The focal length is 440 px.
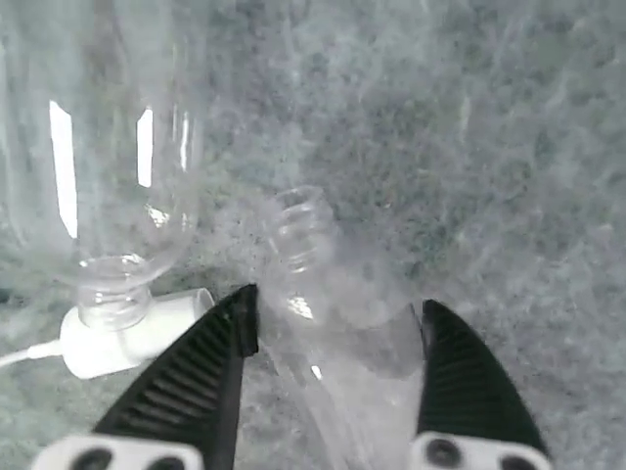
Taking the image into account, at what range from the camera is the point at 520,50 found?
11.3cm

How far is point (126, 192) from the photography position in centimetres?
12.9

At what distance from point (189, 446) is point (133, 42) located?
0.316ft

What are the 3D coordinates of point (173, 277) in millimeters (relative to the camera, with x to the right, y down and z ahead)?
(-47, 13, 140)

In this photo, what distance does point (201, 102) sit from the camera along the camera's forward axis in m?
0.118

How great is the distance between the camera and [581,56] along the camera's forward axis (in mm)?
113

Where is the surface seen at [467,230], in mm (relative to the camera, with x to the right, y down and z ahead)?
(43, -2, 132)

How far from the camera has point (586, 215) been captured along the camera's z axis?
13.0 cm

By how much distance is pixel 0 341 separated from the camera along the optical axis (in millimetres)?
150

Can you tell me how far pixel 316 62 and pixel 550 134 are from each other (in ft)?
0.218

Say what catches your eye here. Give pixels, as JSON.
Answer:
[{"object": "clear bottle", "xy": [305, 240]}]

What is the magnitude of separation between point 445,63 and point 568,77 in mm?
33

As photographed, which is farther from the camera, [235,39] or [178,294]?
[178,294]

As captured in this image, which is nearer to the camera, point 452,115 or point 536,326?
point 452,115

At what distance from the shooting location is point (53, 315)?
0.478ft

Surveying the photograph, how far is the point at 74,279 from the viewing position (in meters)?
0.140

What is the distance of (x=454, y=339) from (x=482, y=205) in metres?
0.043

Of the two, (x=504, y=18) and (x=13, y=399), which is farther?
(x=13, y=399)
